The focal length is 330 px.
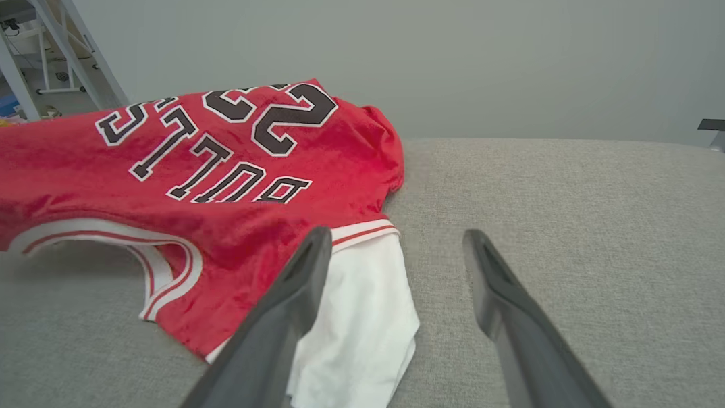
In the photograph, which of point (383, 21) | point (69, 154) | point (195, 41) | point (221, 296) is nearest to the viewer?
point (221, 296)

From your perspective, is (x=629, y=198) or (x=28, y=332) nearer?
(x=28, y=332)

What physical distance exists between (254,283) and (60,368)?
0.136m

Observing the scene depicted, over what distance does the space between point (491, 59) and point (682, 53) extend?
276mm

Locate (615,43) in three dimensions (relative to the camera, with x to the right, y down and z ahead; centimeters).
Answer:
(37.7, -24.0, 45.9)

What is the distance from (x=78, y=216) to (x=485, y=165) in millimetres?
339

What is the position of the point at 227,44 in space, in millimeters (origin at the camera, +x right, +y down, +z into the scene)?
(-247, -291, 619)

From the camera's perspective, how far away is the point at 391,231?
0.238 metres

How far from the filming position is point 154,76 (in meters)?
0.710

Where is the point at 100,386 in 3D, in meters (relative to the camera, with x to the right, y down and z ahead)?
(-0.159, 0.111, 0.203)

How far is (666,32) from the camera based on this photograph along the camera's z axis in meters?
0.431

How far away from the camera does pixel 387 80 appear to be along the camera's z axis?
1.918 feet

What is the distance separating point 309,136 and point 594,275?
0.259m

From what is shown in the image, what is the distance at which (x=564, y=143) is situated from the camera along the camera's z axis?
0.363 meters

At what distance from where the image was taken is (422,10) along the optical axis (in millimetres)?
499

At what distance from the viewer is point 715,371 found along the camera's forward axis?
6.35 inches

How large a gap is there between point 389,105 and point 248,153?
37.2cm

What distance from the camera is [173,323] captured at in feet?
0.728

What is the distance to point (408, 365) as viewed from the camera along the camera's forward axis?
7.36 inches

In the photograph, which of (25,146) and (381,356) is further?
(25,146)

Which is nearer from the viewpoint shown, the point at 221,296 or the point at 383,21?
the point at 221,296

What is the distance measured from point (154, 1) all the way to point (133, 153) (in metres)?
0.494

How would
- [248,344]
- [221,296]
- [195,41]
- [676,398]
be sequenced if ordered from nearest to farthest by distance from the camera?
[248,344] → [676,398] → [221,296] → [195,41]
